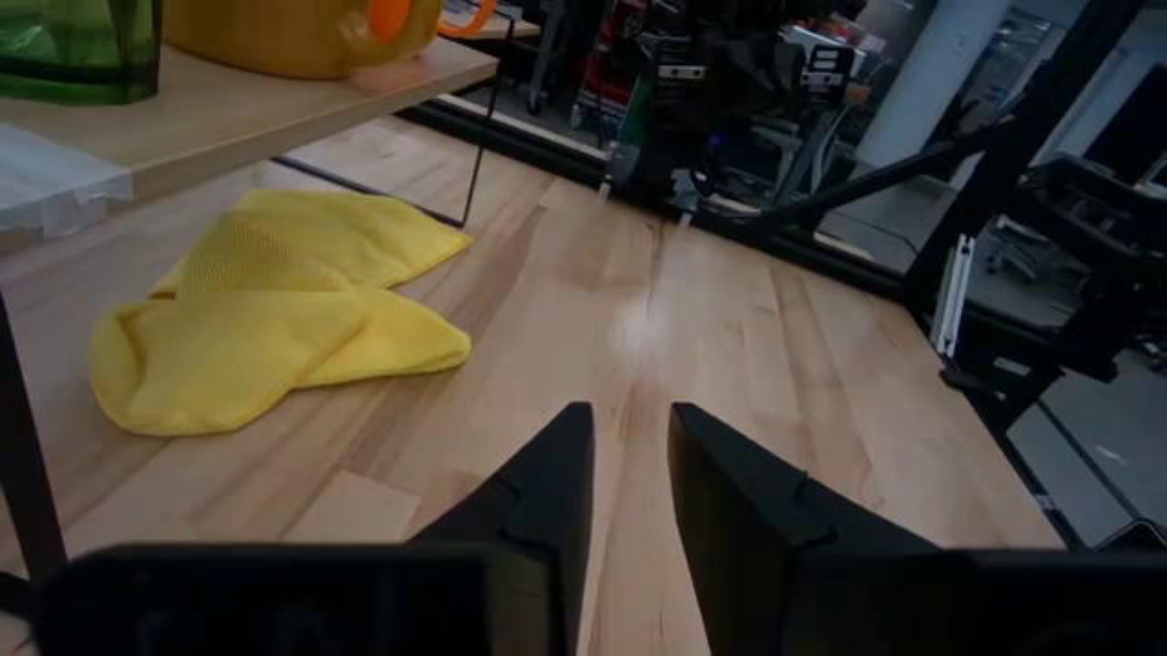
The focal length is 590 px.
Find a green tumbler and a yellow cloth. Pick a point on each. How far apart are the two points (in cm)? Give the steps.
Green tumbler: pixel (79, 44), depth ≈ 18.3 cm
Yellow cloth: pixel (268, 317), depth ≈ 29.6 cm
Offset in the image plane ≈ 8.2 cm
Depth offset = 29.6 - 18.3 = 11.3 cm
Total distance = sqrt(offset in the image plane^2 + depth offset^2) = sqrt(8.2^2 + 11.3^2) = 14.0 cm
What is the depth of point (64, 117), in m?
0.178
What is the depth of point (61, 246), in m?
0.347
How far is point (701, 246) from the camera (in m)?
0.699
